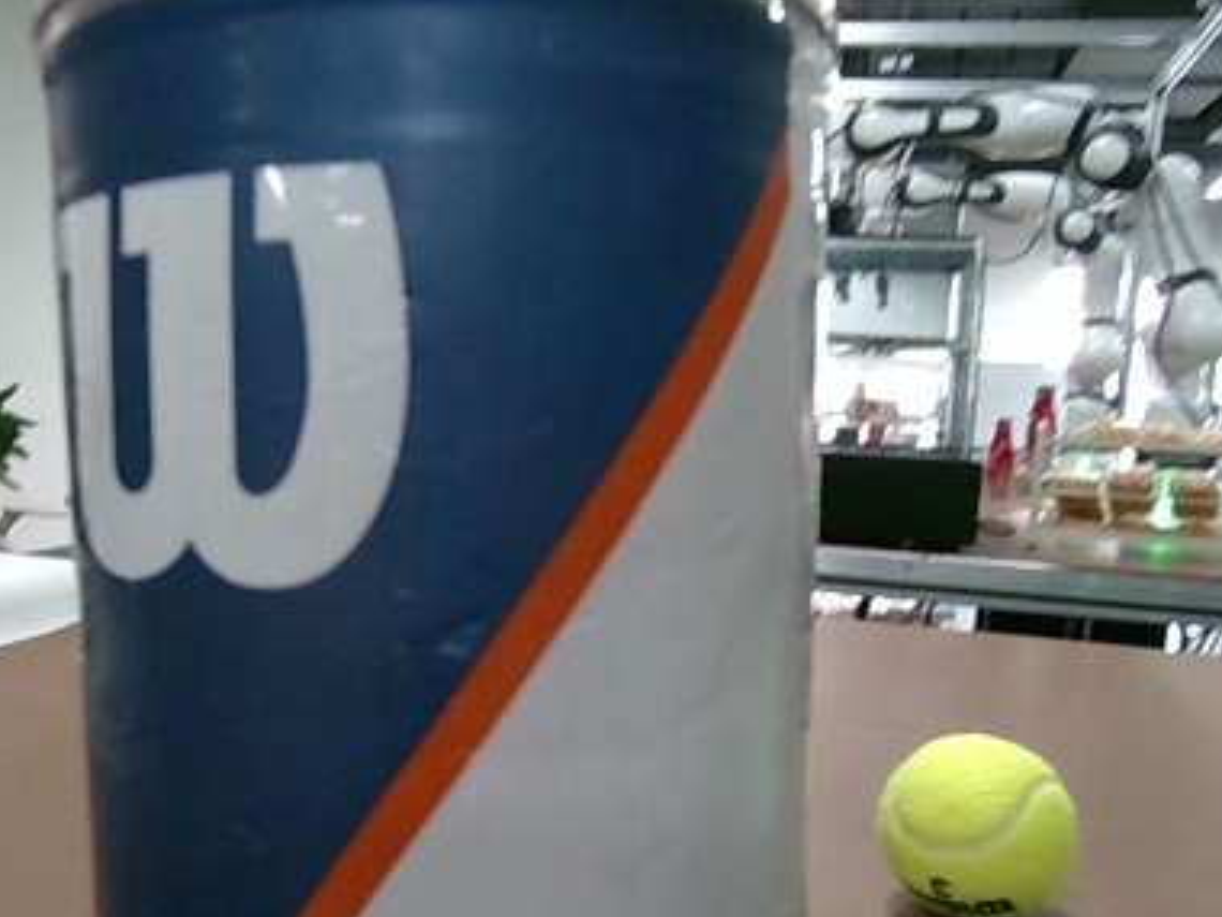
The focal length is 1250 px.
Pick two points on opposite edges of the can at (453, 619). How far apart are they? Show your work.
Actual span: about 5.9 cm
Endpoints: (85, 619), (808, 619)
Span in the image = 808 - 85 = 723 px
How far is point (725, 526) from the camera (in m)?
0.10
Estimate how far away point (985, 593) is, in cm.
160.3
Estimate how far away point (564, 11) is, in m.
0.08
